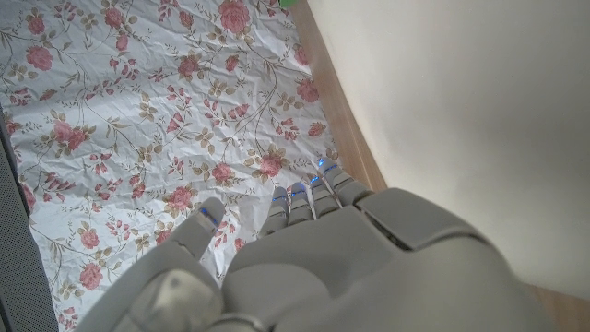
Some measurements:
Let me check the distance from point (165, 17) to the board at pixel (461, 111). Use cm.
=> Roughly 71.2 cm
Let me check the distance from point (139, 249) to point (336, 50). Use cm.
=> Roughly 61.0 cm
Let me check the distance from point (516, 229) to point (420, 62). Use cm.
=> Roughly 11.1 cm
Let me check the distance from point (81, 194) to point (487, 132). Use cm.
=> Roughly 76.9 cm
the depth at point (165, 17) in cm?
=> Roughly 56.1 cm
How far is the board at pixel (461, 111) from where the picture was taken in cm?
=> Roughly 12.7 cm
Can you see whether point (139, 249) or point (487, 132) is farther from the camera?
=> Point (139, 249)
